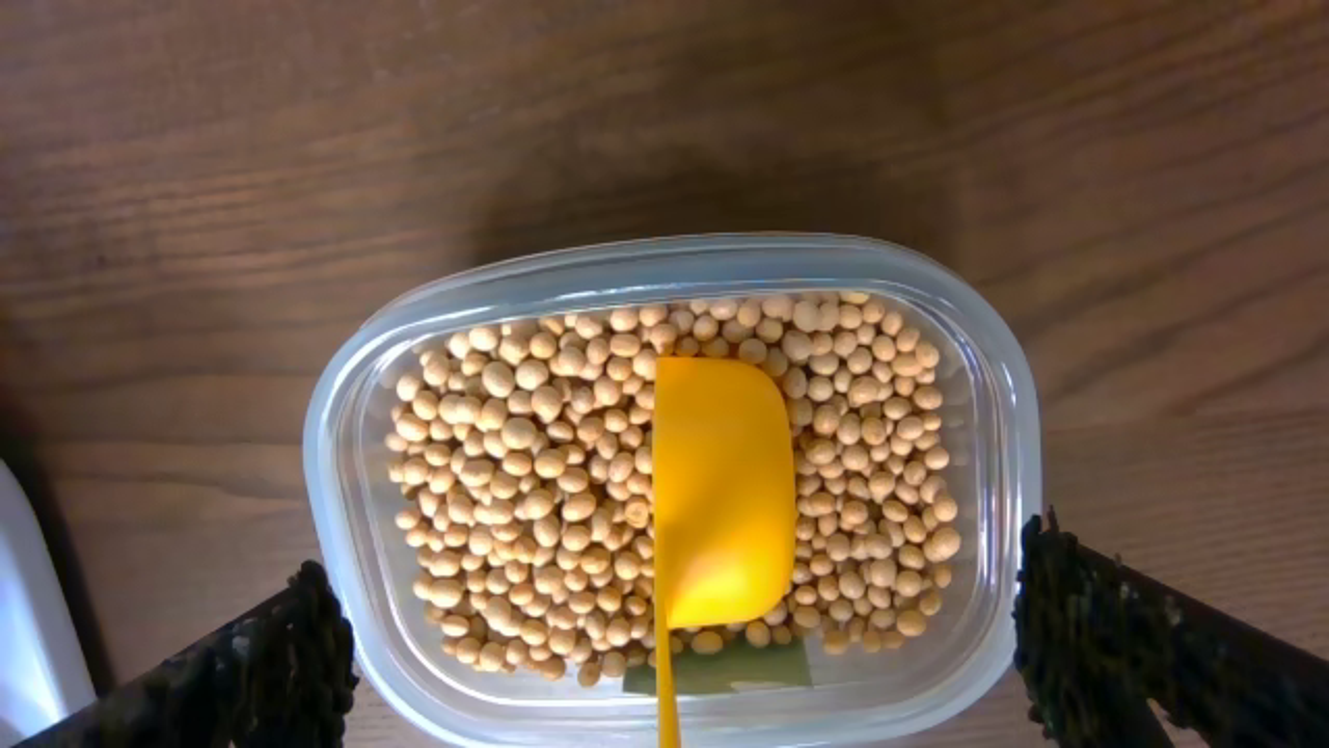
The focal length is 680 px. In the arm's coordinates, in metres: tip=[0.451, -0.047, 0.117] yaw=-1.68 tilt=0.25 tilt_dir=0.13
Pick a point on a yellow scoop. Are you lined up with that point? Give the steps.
Yellow scoop: pixel (721, 447)
Going straight down, the gripper lands at: (673, 485)
Error right in the image ~ 0.011 m
Error up in the image ~ 0.007 m
Image right, in the arm's axes = (cos(yaw), sin(yaw)) = (cos(-1.68), sin(-1.68)) = (-0.109, -0.994)
Image up, in the arm's axes = (-sin(yaw), cos(yaw)) = (0.994, -0.109)
Move = error right * image right + error up * image up = 0.011 * (-0.109, -0.994) + 0.007 * (0.994, -0.109) = (0.006, -0.012) m
Goal = tip + move = (0.451, -0.047) + (0.006, -0.012) = (0.457, -0.059) m
Distance to move = sqrt(0.006**2 + (-0.012)**2) = 0.013 m
Lined up (within 0.02 m)? 0.013 < 0.02, so yes
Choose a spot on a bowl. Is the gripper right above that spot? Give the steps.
Bowl: pixel (879, 697)
Going straight down, the gripper lands at: (673, 485)
Error right in the image ~ 0.050 m
Error up in the image ~ -0.055 m
Image right, in the arm's axes = (cos(yaw), sin(yaw)) = (cos(-1.68), sin(-1.68)) = (-0.109, -0.994)
Image up, in the arm's axes = (-sin(yaw), cos(yaw)) = (0.994, -0.109)
Move = error right * image right + error up * image up = 0.050 * (-0.109, -0.994) + (-0.055) * (0.994, -0.109) = (-0.060, -0.044) m
Goal = tip + move = (0.451, -0.047) + (-0.060, -0.044) = (0.391, -0.091) m
Distance to move = sqrt((-0.060)**2 + (-0.044)**2) = 0.074 m
Lined up (within 0.02 m)? 0.074 >= 0.02, so no
